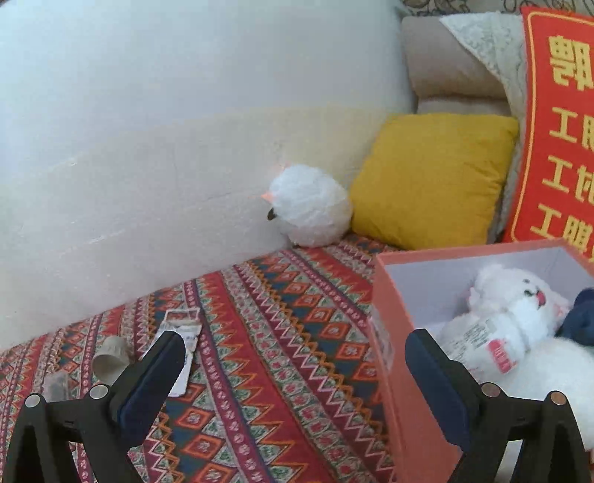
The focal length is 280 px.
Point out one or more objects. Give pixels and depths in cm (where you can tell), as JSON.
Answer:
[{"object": "small tan roll", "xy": [111, 353], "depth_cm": 29.0}, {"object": "white medicine bottle", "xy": [482, 341], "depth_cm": 21.2}, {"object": "patterned blanket", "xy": [281, 356], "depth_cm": 33.1}, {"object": "yellow cushion", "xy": [430, 178], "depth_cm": 48.1}, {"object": "pink box", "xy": [398, 356]}, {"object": "round white fluffy toy", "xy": [309, 206], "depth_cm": 54.0}]

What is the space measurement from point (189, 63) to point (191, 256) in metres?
0.416

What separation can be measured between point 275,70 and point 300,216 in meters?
0.332

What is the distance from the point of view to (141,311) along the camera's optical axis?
1.426 feet

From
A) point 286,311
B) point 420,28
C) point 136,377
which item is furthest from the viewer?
point 420,28

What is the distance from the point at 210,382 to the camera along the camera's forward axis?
0.983 ft

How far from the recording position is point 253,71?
0.494 metres

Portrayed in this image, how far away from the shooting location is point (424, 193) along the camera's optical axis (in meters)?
0.484

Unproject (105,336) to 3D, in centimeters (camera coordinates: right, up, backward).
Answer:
(-33.7, -15.7, -37.7)

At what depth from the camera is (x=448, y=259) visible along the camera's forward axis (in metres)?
0.291

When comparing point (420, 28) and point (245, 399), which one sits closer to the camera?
point (245, 399)

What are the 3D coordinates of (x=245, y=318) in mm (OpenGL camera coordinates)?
(-80, -108, -401)

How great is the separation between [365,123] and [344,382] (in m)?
0.615

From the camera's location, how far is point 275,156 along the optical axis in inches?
23.05

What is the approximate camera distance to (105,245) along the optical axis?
480mm

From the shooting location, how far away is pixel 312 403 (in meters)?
0.266

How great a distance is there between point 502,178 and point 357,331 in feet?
1.317

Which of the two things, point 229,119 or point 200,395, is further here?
point 229,119
